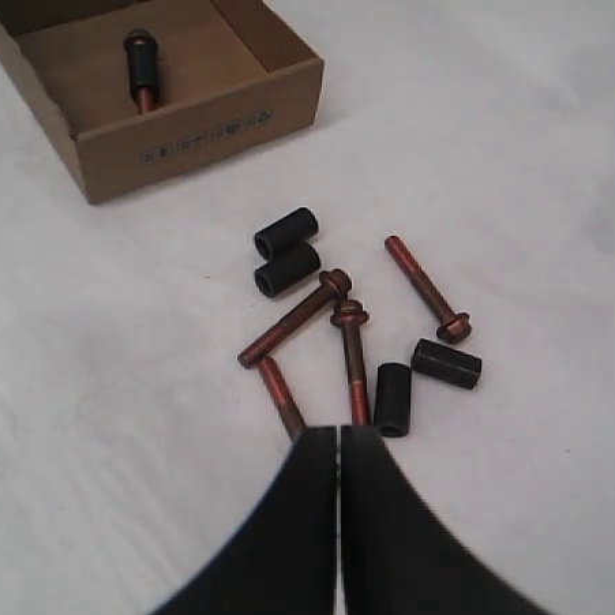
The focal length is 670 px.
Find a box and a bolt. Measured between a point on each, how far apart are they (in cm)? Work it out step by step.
Box: pixel (201, 134), depth ≈ 37.6 cm
Bolt: pixel (282, 396), depth ≈ 32.5 cm
Difference in the image plane ≈ 14.7 cm
Depth difference = 37.6 - 32.5 = 5.1 cm
Distance = √(difference in the image plane² + depth difference²) = √(14.7² + 5.1²) = 15.6 cm
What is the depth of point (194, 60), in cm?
44.4
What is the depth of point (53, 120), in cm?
34.8
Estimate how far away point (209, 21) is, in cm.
46.6
